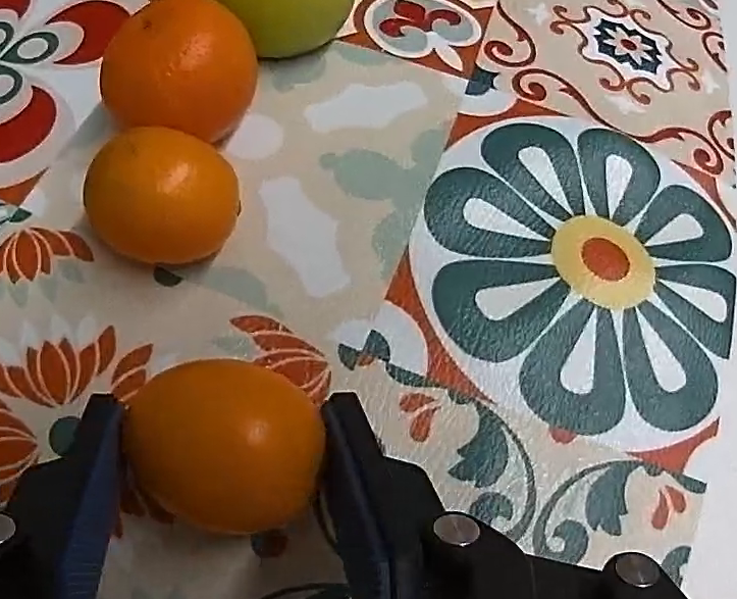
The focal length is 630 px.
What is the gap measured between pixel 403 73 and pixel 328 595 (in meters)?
0.141

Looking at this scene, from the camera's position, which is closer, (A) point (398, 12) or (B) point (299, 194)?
(B) point (299, 194)

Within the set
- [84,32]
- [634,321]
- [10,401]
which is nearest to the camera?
[10,401]

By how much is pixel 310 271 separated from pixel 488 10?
4.59 inches

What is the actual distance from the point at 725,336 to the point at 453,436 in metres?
0.082

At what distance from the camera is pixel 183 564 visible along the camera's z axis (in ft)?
0.385

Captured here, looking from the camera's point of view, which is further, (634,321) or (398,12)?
(398,12)

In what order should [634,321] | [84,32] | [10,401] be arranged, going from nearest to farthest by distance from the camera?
[10,401] < [634,321] < [84,32]

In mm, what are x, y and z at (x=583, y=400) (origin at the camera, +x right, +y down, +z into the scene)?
(51, 24, 140)

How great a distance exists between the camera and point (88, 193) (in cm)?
12.9

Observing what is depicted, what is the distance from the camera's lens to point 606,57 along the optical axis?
0.191m

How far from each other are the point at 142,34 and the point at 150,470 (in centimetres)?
10.2

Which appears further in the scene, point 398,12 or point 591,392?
point 398,12

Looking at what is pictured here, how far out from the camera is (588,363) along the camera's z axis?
14.4 cm

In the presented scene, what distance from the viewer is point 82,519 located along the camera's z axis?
8.1 centimetres

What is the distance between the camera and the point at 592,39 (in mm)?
195

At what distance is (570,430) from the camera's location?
0.137m

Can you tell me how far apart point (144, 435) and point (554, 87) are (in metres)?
0.153

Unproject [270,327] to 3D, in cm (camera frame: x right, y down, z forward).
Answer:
(-2.2, 0.6, 14.2)

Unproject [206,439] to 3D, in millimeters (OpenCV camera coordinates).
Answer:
(-27, 24, 102)

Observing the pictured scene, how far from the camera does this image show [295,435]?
0.107 metres

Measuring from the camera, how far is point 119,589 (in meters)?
0.113

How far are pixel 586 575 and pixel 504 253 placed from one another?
88 millimetres
